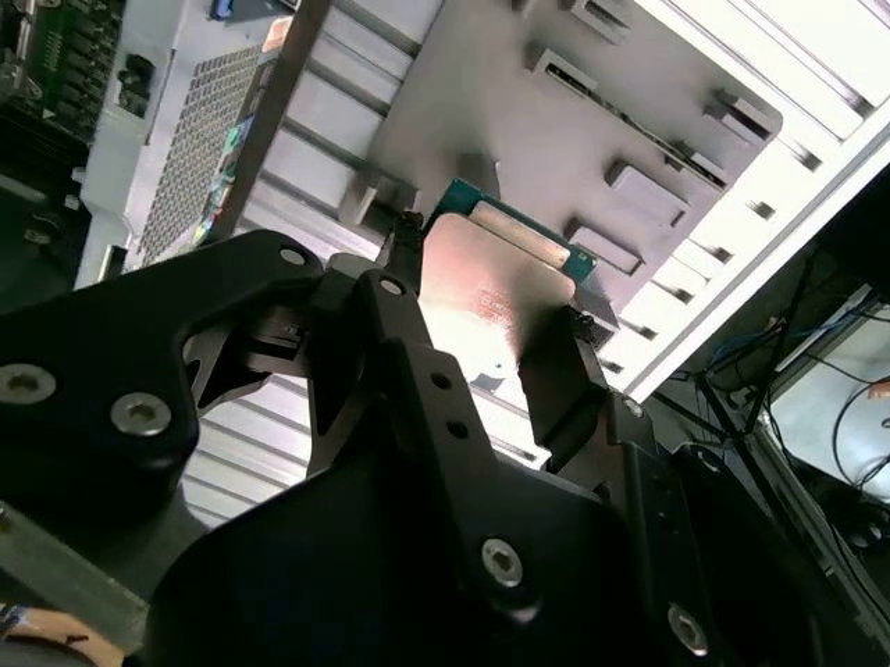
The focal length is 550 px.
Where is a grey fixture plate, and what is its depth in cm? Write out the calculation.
Position in the image: (470, 97)
Opposite edges: (421, 53), (714, 203)
Size in pixels = sqrt((714 - 421)^2 + (203 - 53)^2) = 329 px
True size ≈ 21.5 cm
Depth = focal length * true size / size in pixels = 550 * 21.5 / 329 = 35.9 cm
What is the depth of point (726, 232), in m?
0.388
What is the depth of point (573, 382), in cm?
13.2
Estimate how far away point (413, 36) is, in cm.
32.7
